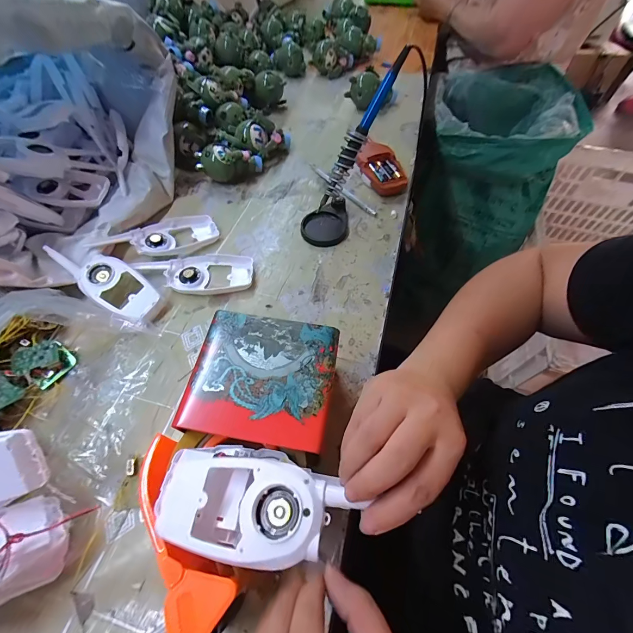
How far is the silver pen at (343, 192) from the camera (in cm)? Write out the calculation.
Edges: (310, 166), (375, 216)
Actual size across the view ≈ 13.4 cm
Apparent size = √((375 - 310)² + (216 - 166)²) = 82 px
Focal length ≈ 320 px
Depth = focal length × actual size / apparent size = 320 × 13.4 / 82 = 52.3 cm
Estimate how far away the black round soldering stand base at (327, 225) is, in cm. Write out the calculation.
Edges: (332, 197), (331, 246)
Actual size across the view ≈ 7.4 cm
Apparent size = √((332 - 331)² + (246 - 197)²) = 49 px
Depth = focal length × actual size / apparent size = 320 × 7.4 / 49 = 48.3 cm
